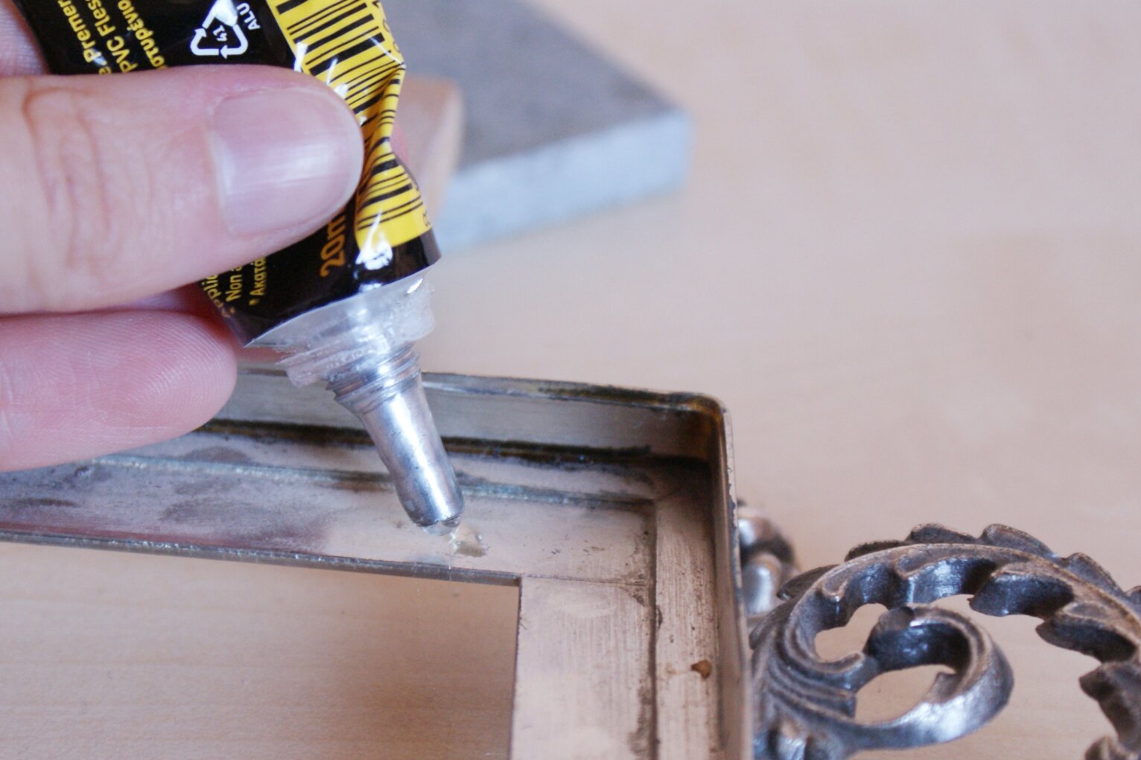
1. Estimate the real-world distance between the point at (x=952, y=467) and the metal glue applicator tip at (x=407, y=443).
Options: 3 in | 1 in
3 in
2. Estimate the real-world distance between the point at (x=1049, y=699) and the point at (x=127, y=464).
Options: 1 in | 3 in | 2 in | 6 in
3 in
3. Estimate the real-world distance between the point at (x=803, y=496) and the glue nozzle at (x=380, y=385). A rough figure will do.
2 in
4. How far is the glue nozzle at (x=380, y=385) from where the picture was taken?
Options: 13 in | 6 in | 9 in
6 in
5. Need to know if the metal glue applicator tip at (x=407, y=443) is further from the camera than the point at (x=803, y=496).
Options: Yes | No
No
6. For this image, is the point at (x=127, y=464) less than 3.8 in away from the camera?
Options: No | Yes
No
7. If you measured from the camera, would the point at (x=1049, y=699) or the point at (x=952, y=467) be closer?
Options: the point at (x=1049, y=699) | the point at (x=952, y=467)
the point at (x=1049, y=699)
